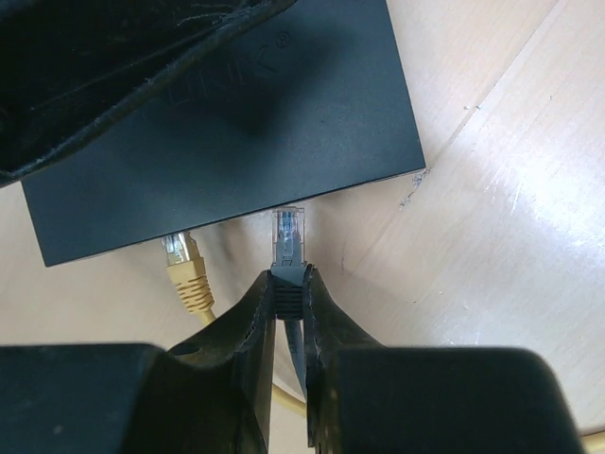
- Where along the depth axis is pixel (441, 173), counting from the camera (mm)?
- Roughly 147 mm from the viewpoint.
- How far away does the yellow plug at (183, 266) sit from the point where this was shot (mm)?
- Roughly 154 mm from the viewpoint.
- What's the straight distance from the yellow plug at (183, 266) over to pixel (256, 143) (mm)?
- Around 61 mm, point to point.
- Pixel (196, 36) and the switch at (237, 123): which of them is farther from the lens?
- The switch at (237, 123), it's more distant.
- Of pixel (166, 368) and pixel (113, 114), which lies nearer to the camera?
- pixel (166, 368)
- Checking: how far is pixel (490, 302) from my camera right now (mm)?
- It's roughly 152 mm from the lens.
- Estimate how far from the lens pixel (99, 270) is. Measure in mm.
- I'd estimate 200 mm.
